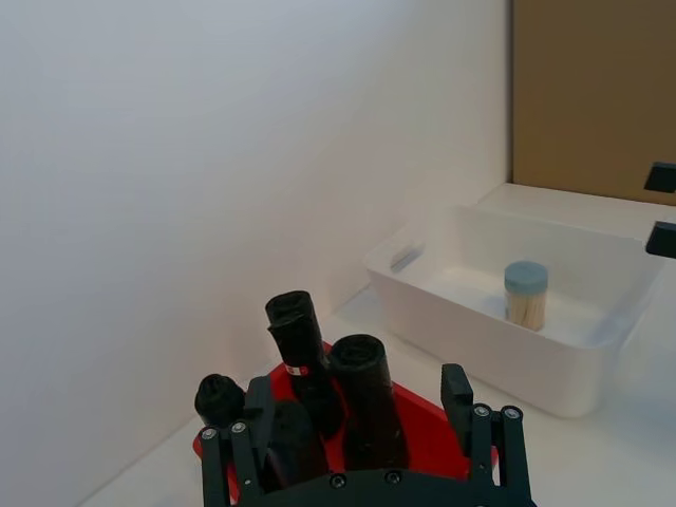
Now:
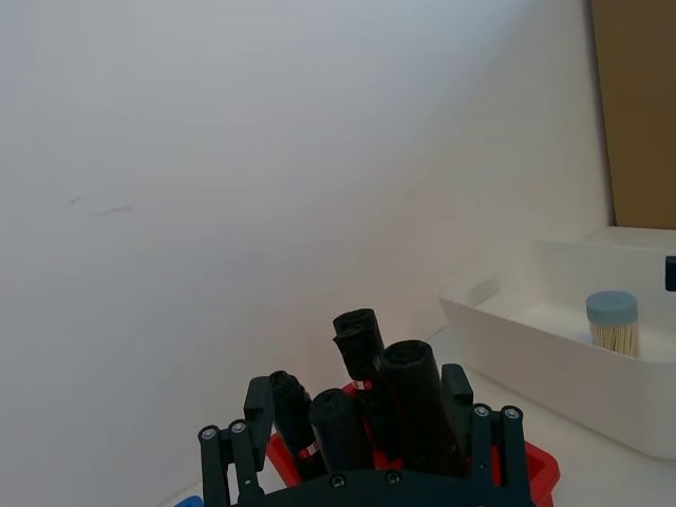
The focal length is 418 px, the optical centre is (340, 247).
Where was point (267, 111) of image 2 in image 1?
[174, 53]
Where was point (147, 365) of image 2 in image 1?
[35, 371]
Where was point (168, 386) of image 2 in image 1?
[66, 389]
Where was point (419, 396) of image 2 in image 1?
[371, 394]
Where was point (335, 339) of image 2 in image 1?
[270, 329]
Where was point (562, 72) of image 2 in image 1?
[483, 28]
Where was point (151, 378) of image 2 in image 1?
[42, 384]
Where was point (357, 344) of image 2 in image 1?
[293, 332]
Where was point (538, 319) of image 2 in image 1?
[452, 281]
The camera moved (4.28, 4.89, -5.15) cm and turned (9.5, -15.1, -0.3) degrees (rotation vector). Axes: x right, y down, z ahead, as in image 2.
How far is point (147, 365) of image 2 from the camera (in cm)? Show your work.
In image 1: (35, 371)
Lens distortion: small
Corrected for the turn = (35, 371) rotated by (-9.5, 15.1, 0.3) degrees = (167, 426)
Parallax in y = 426 - 365 = 61 px
Pixels from centre = 426 - 247 = 179 px
Depth = (focal length * move down - pixels from centre * move ahead) / parallax = (418 * 4.89 - 179 * (-5.15)) / 61 = (2044.02 - (-921.85)) / 61 = 2965.87 / 61 = 48.6 cm
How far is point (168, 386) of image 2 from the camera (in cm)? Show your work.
In image 1: (66, 389)
Lens distortion: small
Corrected for the turn = (66, 389) rotated by (-9.5, 15.1, 0.3) degrees = (190, 447)
Parallax in y = 447 - 386 = 61 px
Pixels from centre = 447 - 247 = 200 px
Depth = (focal length * move down - pixels from centre * move ahead) / parallax = (418 * 4.89 - 200 * (-5.15)) / 61 = (2044.02 - (-1030)) / 61 = 3074.02 / 61 = 50.4 cm
